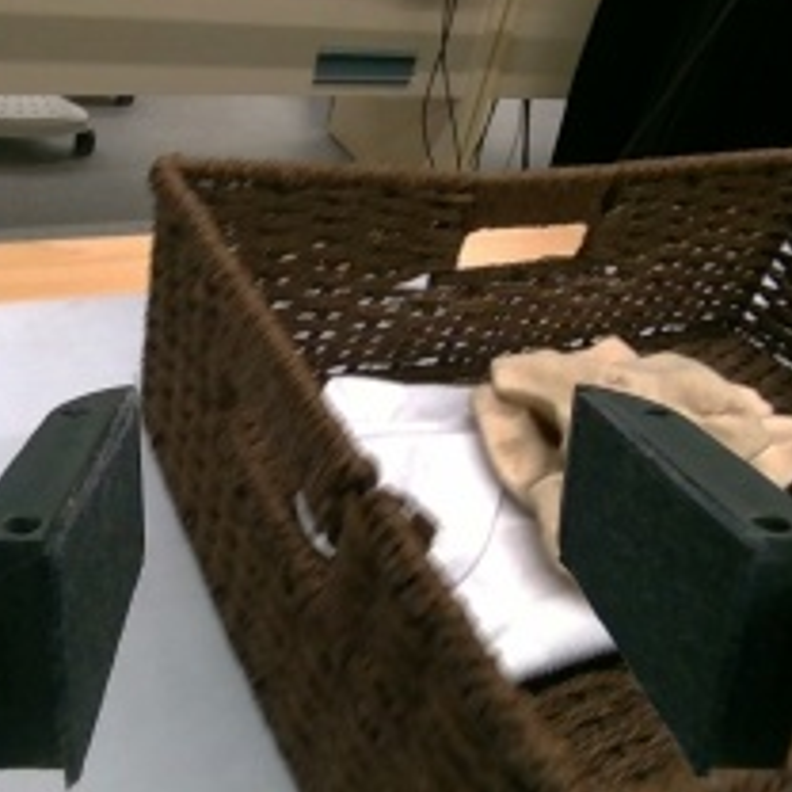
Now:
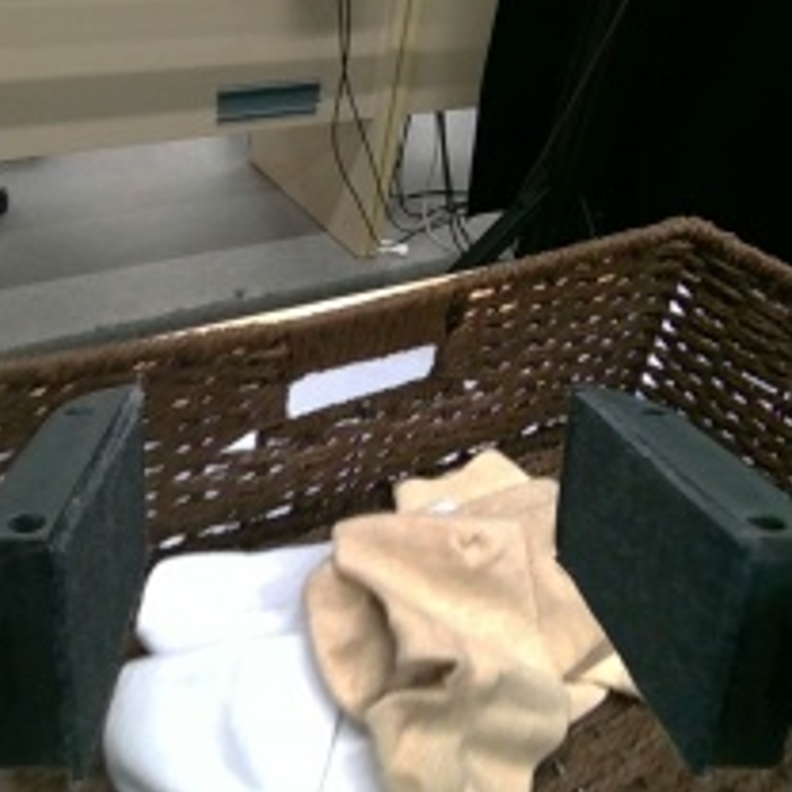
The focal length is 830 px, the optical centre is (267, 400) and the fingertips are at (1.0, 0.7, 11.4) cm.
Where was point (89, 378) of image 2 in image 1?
[315, 190]
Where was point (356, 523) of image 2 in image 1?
[512, 360]
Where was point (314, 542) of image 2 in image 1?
[460, 386]
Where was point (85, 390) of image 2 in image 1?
[308, 204]
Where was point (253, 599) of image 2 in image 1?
[416, 412]
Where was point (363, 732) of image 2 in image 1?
[523, 511]
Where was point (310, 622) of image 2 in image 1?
[479, 422]
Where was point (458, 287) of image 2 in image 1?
[619, 171]
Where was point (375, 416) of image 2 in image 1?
[527, 282]
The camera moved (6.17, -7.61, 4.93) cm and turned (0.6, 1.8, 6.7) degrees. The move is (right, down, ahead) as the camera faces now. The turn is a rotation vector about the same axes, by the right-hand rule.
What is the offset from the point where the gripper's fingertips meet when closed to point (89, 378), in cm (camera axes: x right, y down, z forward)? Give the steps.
In image 1: (315, 190)
Lens distortion: small
With the camera's turn undone = (315, 190) rotated by (-0.6, -1.8, -6.7) degrees = (265, 197)
Parallax in y = 197 − 378 = -181 px
Pixels from centre = 197 − 400 = -203 px
Depth = (focal length × move down − pixels from centre × move ahead) ÷ parallax = (830 × (-7.61) − (-203) × 4.93) ÷ (-181) = (-6316.3 − (-1000.79)) ÷ (-181) = -5315.51 ÷ (-181) = 29.4 cm
Right of the camera = (x − centre x) × depth ÷ focal length = (89 − 267) × 29.4 ÷ 830 = -6.3 cm
Down from the camera = (y − centre y) × depth ÷ focal length = (378 − 400) × 29.4 ÷ 830 = -0.8 cm
Offset = (right, down, depth) − fingertips = (-6.3, -0.8, 29.4) − (1.0, 0.7, 11.4) = (-7.3, -1.5, 18.0) cm
Between the fingers? no
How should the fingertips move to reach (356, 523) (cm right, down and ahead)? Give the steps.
In image 1: (512, 360)
Lens distortion: small
With the camera's turn undone = (512, 360) rotated by (-0.6, -1.8, -6.7) degrees = (478, 342)
Parallax in y = 342 − 523 = -181 px
Pixels from centre = 342 − 400 = -58 px
Depth = (focal length × move down − pixels from centre × move ahead) ÷ parallax = (830 × (-7.61) − (-58) × 4.93) ÷ (-181) = (-6316.3 − (-285.94)) ÷ (-181) = -6030.36 ÷ (-181) = 33.3 cm
Right of the camera = (x − centre x) × depth ÷ focal length = (356 − 267) × 33.3 ÷ 830 = 3.6 cm
Down from the camera = (y − centre y) × depth ÷ focal length = (523 − 400) × 33.3 ÷ 830 = 4.9 cm
Offset = (right, down, depth) − fingertips = (3.6, 4.9, 33.3) − (1.0, 0.7, 11.4) = (2.6, 4.2, 21.9) cm
Between the fingers? no
